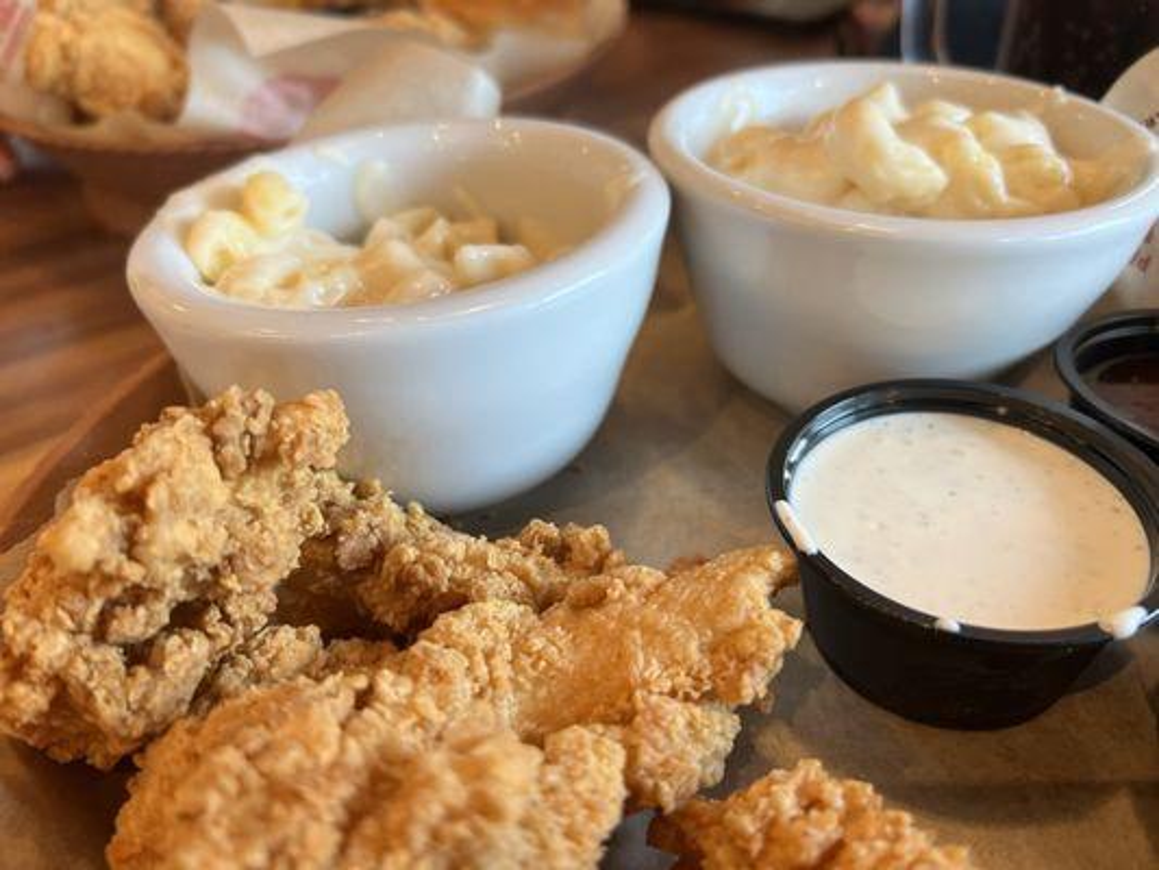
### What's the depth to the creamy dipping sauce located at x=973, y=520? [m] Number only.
0.329

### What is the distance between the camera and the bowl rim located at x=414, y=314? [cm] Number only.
31.9

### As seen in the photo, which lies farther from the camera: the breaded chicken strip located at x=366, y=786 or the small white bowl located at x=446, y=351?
small white bowl

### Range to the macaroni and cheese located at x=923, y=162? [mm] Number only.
366

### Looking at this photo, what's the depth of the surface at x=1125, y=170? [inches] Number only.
14.9

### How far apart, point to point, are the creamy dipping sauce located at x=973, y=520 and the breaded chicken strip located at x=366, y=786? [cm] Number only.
13.0

